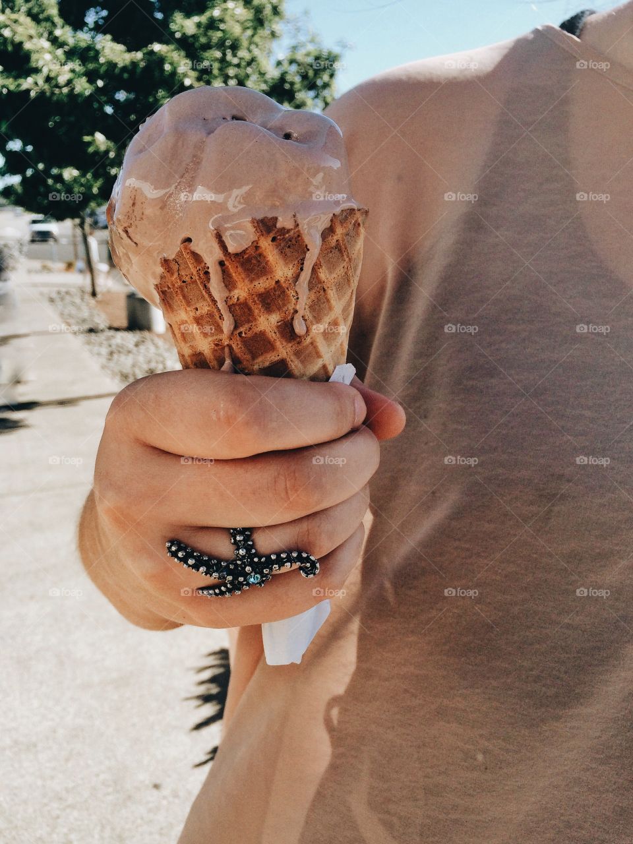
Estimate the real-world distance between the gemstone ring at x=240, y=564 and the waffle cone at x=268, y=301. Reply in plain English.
From the gemstone ring at x=240, y=564 to the waffle cone at x=268, y=301 it is 7.6 cm.

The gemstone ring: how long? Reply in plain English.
Judging from the image, the gemstone ring is about 4.1 cm long.

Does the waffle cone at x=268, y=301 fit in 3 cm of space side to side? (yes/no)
No.

